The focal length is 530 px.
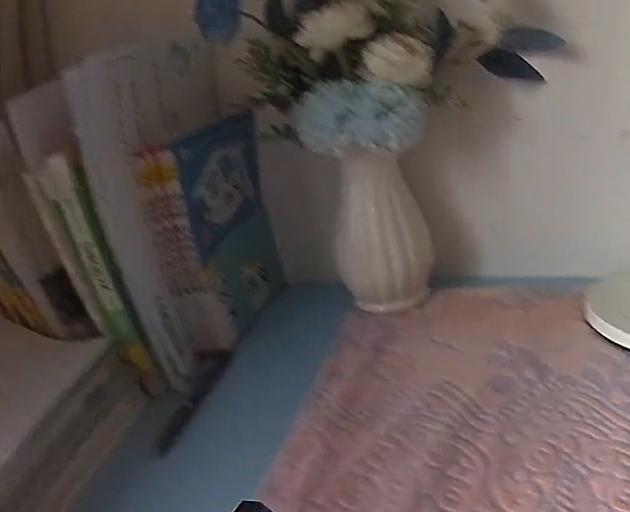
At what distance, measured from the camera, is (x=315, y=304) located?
550 millimetres

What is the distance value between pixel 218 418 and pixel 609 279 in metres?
0.366

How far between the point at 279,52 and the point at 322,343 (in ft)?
0.891

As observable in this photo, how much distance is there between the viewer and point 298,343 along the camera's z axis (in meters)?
0.485

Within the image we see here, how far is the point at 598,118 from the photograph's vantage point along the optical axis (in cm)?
42.4

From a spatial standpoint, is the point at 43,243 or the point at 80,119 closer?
the point at 80,119

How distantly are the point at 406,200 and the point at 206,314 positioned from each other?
0.693 ft

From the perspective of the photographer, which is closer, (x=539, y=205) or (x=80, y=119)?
(x=80, y=119)

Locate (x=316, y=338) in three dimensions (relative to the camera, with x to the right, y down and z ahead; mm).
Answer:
(1, 76, 483)

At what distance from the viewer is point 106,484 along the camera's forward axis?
0.367m

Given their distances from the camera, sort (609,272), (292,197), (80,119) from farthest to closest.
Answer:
(292,197) → (609,272) → (80,119)

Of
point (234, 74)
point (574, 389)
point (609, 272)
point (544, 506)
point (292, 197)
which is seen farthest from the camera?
point (292, 197)

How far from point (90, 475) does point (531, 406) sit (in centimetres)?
34.7

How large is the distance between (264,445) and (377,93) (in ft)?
0.918

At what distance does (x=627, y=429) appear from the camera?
27.0cm

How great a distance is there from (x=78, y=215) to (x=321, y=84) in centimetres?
22.1

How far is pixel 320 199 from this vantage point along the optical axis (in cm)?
56.4

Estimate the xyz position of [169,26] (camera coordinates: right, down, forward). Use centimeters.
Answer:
(-17.0, -25.4, 52.4)

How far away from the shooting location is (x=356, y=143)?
0.419m

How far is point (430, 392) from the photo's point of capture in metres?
0.350

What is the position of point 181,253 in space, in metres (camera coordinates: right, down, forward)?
(-0.120, -0.006, 0.460)

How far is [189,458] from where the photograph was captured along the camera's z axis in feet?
1.225

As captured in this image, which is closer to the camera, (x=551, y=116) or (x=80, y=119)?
(x=80, y=119)
